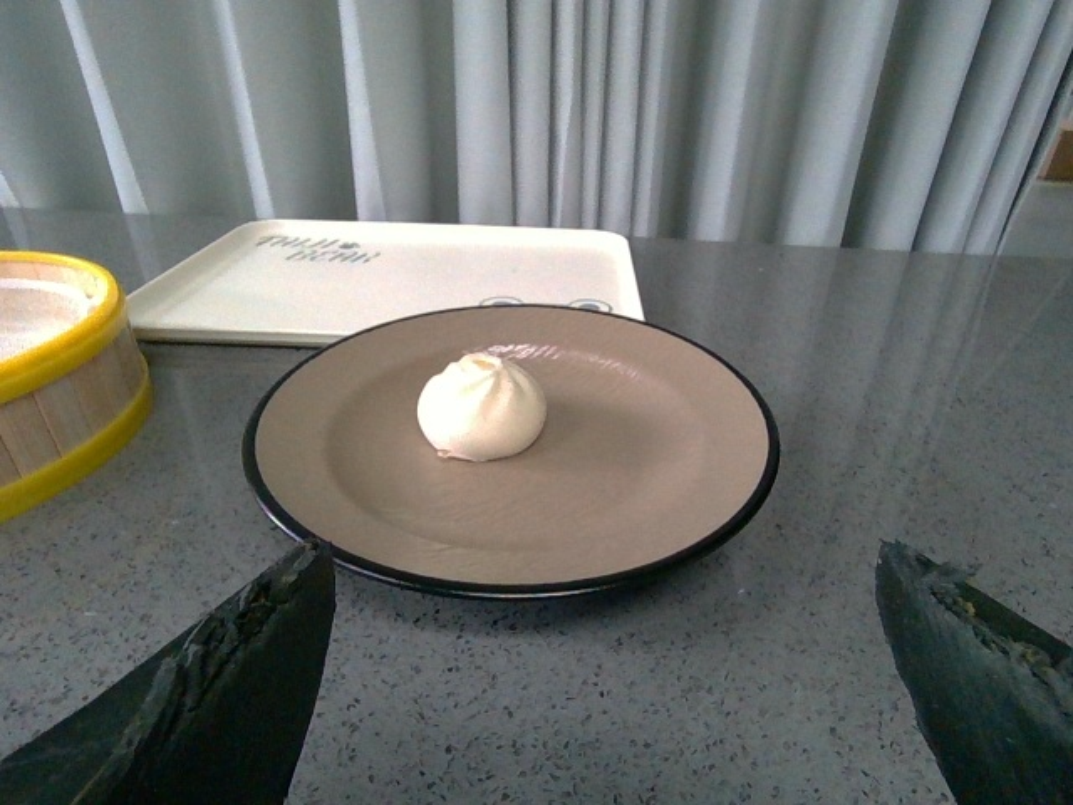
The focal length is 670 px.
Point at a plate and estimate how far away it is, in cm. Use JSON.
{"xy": [654, 460], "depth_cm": 30.1}
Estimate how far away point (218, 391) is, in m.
0.40
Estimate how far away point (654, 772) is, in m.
0.20
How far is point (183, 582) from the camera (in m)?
0.27
